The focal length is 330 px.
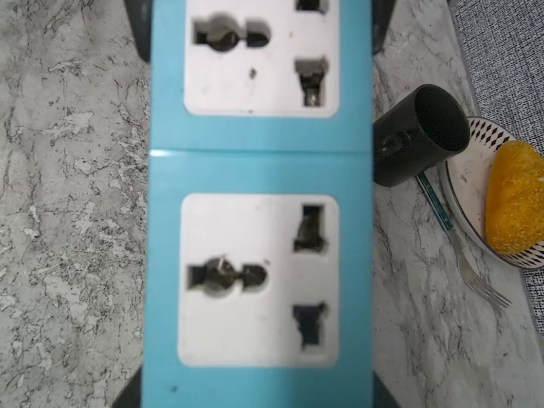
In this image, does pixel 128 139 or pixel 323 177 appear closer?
pixel 323 177

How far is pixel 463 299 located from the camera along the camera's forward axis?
0.445 metres

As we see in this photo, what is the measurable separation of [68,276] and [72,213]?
5.0 centimetres

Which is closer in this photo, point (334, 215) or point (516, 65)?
point (334, 215)

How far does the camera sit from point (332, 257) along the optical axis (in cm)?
7.0

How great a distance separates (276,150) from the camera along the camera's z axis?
69mm

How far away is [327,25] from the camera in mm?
70

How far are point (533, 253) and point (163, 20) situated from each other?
0.546 meters

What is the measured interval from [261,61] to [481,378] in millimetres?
488

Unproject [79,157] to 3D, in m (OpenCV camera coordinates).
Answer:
(-0.178, -0.041, 0.291)

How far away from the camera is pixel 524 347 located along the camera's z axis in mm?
465

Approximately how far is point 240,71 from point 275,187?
0.97 inches

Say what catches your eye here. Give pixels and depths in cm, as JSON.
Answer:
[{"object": "power strip", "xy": [256, 165], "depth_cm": 6.8}, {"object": "fork", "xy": [475, 279], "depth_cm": 46.1}]

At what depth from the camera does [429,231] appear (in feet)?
1.487

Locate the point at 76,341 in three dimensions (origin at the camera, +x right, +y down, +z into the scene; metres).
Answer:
(-0.152, 0.099, 0.252)

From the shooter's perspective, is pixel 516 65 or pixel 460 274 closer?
pixel 460 274

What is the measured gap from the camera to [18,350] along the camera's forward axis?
0.235 metres

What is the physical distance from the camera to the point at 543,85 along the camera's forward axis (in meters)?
0.522
